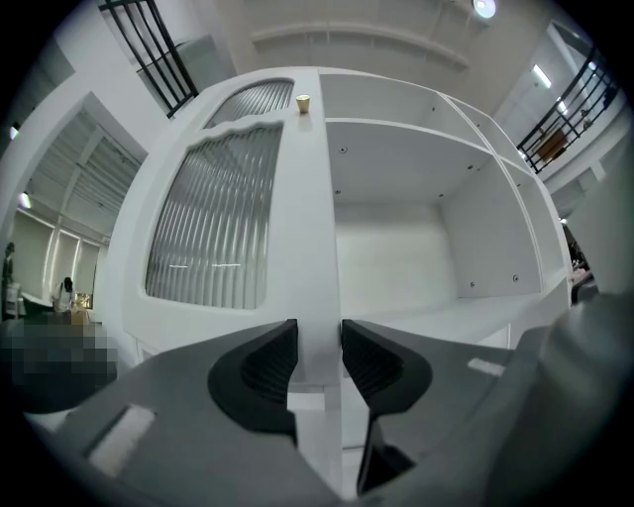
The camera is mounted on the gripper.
The estimated depth of the spot at [362, 363] from the camera is 0.069 metres.
From the camera's viewpoint, the farther of the spot at [296, 214] and the spot at [394, 134] is the spot at [394, 134].
The straight-line distance between the spot at [296, 214] and the spot at [328, 263] is 0.048 metres.
Of the spot at [398, 220] and the spot at [328, 263], the shallower in depth is the spot at [328, 263].
From the camera's viewpoint, the closer of the spot at [213, 147] and the spot at [337, 314] is the spot at [337, 314].
The spot at [394, 134] lies at a distance from the spot at [337, 314] of about 0.284 metres.
